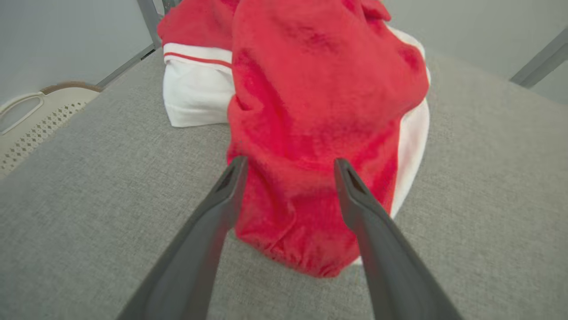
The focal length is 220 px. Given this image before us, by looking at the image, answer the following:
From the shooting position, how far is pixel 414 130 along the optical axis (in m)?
0.149

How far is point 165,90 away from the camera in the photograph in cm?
16.4

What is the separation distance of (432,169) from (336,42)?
122mm

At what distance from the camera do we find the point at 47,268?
110 mm

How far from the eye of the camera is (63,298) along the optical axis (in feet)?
0.343

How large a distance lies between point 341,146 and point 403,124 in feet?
0.198

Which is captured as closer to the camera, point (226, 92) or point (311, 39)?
point (311, 39)

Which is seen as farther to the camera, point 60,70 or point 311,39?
point 60,70

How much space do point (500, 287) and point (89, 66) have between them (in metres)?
0.718

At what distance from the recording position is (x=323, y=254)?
0.331 ft

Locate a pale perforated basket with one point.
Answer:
[40,111]

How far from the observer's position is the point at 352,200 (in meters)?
0.085

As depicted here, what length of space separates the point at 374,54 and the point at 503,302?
0.547 feet

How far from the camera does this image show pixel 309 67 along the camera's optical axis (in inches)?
4.74

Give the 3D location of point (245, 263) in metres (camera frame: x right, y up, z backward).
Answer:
(-0.022, -0.062, -0.120)

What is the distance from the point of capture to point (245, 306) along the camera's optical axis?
4.34 inches

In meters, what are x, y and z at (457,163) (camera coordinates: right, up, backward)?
(0.139, -0.008, -0.170)
